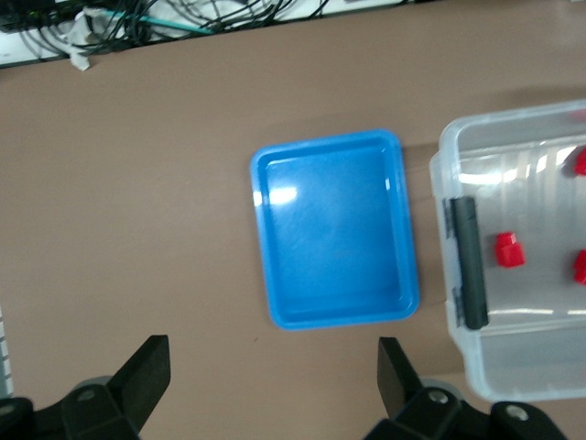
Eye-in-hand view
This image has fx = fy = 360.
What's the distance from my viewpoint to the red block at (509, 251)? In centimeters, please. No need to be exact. approx. 59 centimeters
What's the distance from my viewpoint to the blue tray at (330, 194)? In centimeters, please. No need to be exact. approx. 65 centimeters
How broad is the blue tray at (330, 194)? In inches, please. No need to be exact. approx. 10 inches
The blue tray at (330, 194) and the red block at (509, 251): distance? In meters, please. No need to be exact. approx. 0.31 meters
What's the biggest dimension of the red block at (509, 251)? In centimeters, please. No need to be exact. approx. 6 centimeters
